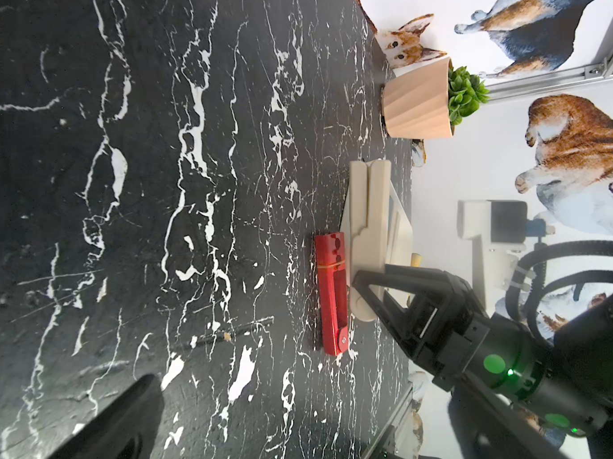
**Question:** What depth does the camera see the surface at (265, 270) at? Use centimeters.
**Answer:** 28.6 centimeters

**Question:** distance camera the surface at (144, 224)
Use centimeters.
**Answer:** 18.7 centimeters

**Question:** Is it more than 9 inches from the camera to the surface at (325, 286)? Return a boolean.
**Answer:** true

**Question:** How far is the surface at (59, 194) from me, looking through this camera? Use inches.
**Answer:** 5.9 inches

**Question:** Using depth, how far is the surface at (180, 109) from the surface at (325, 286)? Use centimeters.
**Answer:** 24.2 centimeters

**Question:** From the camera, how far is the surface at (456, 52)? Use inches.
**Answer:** 24.9 inches

